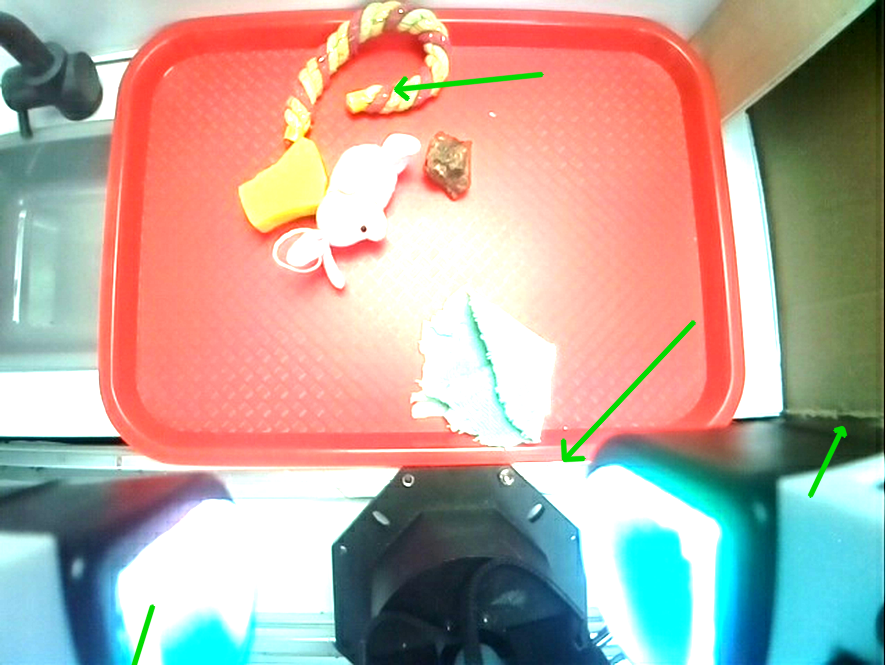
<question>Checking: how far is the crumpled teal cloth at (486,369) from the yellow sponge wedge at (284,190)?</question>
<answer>16.2 centimetres</answer>
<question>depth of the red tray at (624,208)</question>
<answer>30.5 centimetres</answer>
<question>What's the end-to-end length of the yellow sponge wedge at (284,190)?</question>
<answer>5.5 centimetres</answer>
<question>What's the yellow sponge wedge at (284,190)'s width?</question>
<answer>3.6 centimetres</answer>
